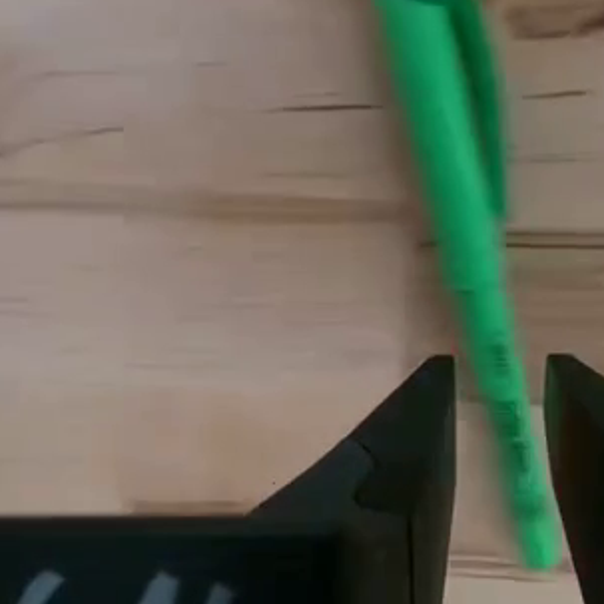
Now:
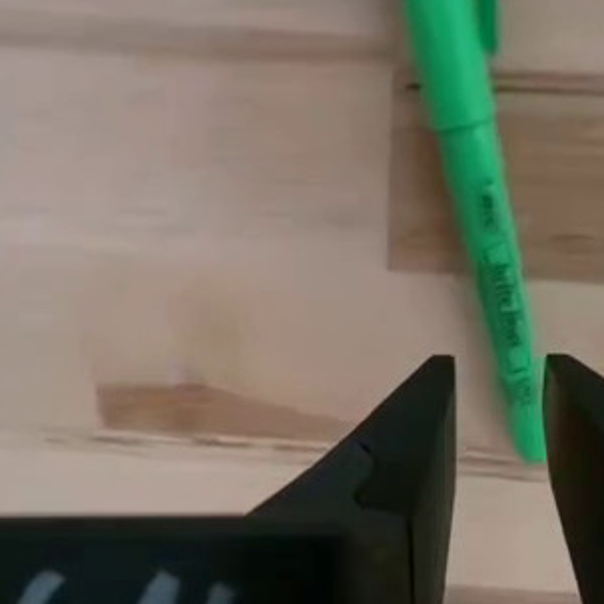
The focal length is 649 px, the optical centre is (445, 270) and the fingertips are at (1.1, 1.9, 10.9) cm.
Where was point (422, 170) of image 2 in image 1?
[435, 315]
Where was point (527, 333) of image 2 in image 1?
[534, 460]
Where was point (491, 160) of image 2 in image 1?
[502, 315]
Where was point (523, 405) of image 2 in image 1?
[530, 521]
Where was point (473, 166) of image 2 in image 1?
[485, 318]
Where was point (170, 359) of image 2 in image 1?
[193, 483]
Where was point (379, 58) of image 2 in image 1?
[397, 220]
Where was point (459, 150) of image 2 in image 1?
[471, 302]
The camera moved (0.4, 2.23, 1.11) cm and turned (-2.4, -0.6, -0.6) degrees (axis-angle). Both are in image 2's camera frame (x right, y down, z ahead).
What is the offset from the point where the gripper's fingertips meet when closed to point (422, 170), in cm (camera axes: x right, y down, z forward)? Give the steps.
In image 1: (435, 315)
Lens distortion: small
Corrected for the turn = (435, 315) rotated by (2.4, 0.6, 0.6) degrees = (441, 288)
Shift in y = 288 − 170 = 118 px
Pixels from centre = 288 − 270 = 18 px
Depth = (focal length × move down − pixels from centre × move ahead) / shift = (649 × 2.23 − 18 × 1.11) / 118 = (1447.27 − 19.98) / 118 = 1427.29 / 118 = 12.1 cm
Right of the camera = (x − centre x) × depth / focal length = (422 − 445) × 12.1 / 649 = -0.4 cm
Down from the camera = (y − centre y) × depth / focal length = (170 − 270) × 12.1 / 649 = -1.9 cm
Offset = (right, down, depth) − fingertips = (-0.4, -1.9, 12.1) − (1.1, 1.9, 10.9) = (-1.5, -3.8, 1.2) cm
Between the fingers? no
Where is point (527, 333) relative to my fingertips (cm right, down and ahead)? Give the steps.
In image 1: (534, 460)
Lens distortion: small
Corrected for the turn = (534, 460) rotated by (2.4, 0.6, 0.6) degrees = (538, 432)
Shift in y = 432 − 333 = 99 px
Pixels from centre = 432 − 270 = 162 px
Depth = (focal length × move down − pixels from centre × move ahead) / shift = (649 × 2.23 − 162 × 1.11) / 99 = (1447.27 − 179.82) / 99 = 1267.45 / 99 = 12.8 cm
Right of the camera = (x − centre x) × depth / focal length = (527 − 445) × 12.8 / 649 = 1.6 cm
Down from the camera = (y − centre y) × depth / focal length = (333 − 270) × 12.8 / 649 = 1.2 cm
Offset = (right, down, depth) − fingertips = (1.6, 1.2, 12.8) − (1.1, 1.9, 10.9) = (0.5, -0.7, 1.9) cm
Between the fingers? no
